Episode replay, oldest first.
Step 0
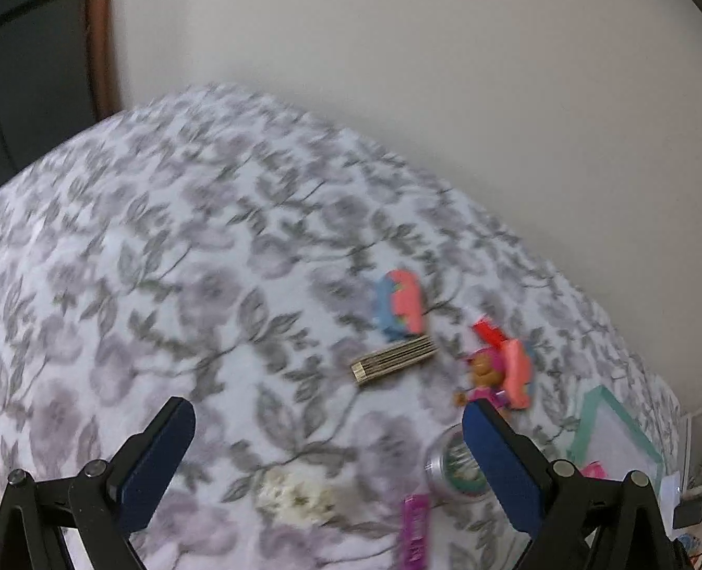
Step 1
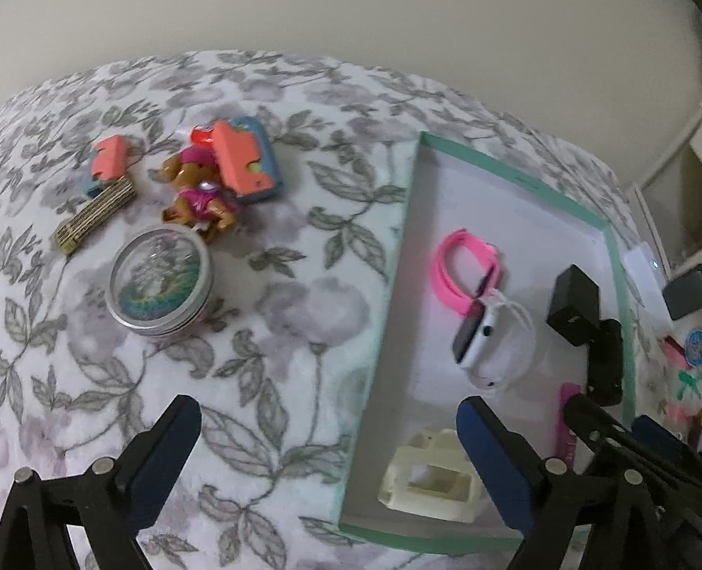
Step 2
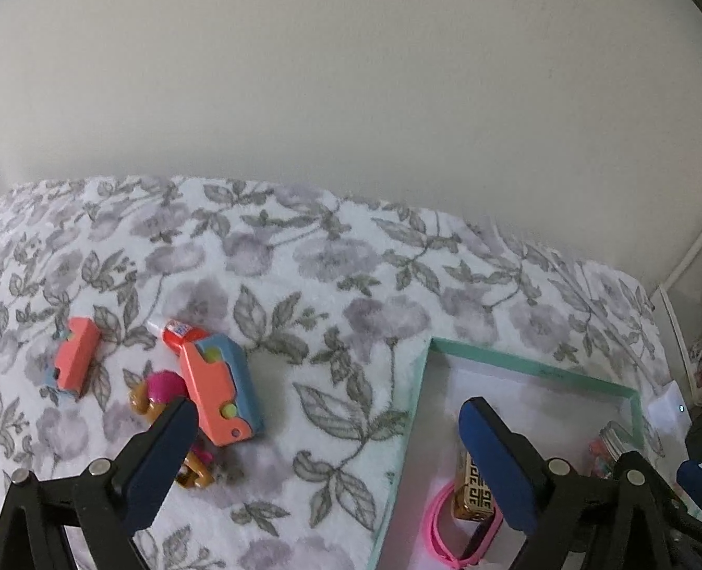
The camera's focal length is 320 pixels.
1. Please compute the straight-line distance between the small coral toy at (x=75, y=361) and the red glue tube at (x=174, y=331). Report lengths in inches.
It's about 4 in.
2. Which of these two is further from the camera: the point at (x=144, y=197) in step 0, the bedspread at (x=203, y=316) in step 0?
I'd go with the point at (x=144, y=197) in step 0.
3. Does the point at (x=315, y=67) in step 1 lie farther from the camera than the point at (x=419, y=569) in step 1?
yes
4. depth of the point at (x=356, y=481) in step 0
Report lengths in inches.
8 in from the camera.
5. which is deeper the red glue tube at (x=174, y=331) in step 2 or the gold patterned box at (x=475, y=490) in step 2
It's the red glue tube.
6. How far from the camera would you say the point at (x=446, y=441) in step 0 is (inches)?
9 in.
